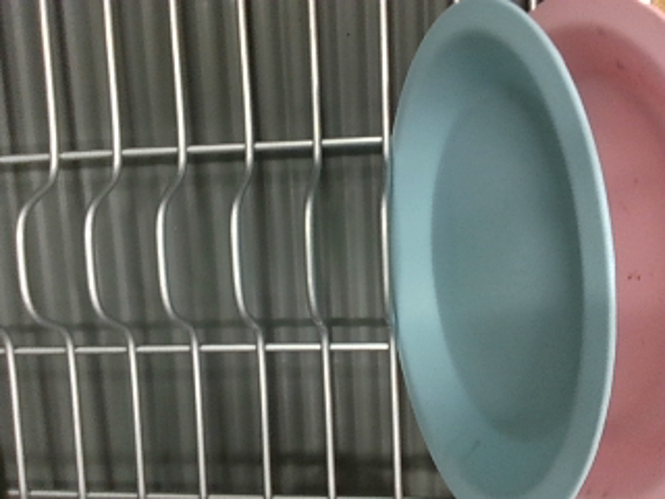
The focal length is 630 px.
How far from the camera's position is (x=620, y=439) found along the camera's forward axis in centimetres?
19.3

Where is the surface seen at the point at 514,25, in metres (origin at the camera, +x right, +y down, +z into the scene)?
(0.045, -0.058, 0.168)

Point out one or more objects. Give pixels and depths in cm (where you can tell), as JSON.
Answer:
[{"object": "pink plate", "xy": [624, 125], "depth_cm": 18.5}, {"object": "teal plate", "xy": [510, 250], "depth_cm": 22.4}, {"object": "wire prongs", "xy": [163, 250]}]

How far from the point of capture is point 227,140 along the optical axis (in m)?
0.30

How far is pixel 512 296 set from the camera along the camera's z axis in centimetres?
22.4

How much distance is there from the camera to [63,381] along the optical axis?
32.8 cm

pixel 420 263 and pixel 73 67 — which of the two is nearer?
pixel 420 263

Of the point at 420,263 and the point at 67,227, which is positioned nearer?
the point at 420,263

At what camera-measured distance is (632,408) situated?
0.626ft

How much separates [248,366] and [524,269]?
154 millimetres

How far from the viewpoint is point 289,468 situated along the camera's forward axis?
1.043 ft

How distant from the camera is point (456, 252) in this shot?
252mm

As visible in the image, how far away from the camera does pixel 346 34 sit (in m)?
0.28

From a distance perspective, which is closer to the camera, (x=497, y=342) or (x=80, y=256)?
(x=497, y=342)

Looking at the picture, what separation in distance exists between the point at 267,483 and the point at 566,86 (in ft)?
0.74

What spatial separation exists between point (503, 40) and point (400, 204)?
102mm

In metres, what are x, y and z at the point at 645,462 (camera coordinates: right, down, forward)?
(0.084, 0.060, 0.178)

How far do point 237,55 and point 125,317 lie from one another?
0.14m
